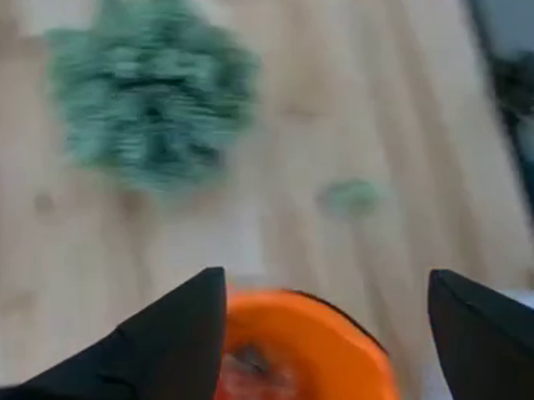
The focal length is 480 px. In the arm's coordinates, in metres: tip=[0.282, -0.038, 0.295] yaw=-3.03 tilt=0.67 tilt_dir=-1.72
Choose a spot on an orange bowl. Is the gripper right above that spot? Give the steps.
Orange bowl: pixel (304, 378)
Where the gripper would land: (226, 336)
Gap right in the image ≈ 0.054 m
Gap up in the image ≈ -0.031 m
Image right, in the arm's axes = (cos(yaw), sin(yaw)) = (cos(-3.03), sin(-3.03)) = (-0.994, -0.111)
Image up, in the arm's axes = (-sin(yaw), cos(yaw)) = (0.111, -0.994)
Move = gap right × image right + gap up × image up = 0.054 × (-0.994, -0.111) + (-0.031) × (0.111, -0.994) = (-0.057, 0.025) m
Goal = tip + move = (0.282, -0.038) + (-0.057, 0.025) = (0.225, -0.013) m
Distance to move = √((-0.057)² + 0.025²) = 0.062 m
Lined up (within 0.02 m)? 0.062 ≥ 0.02, so no
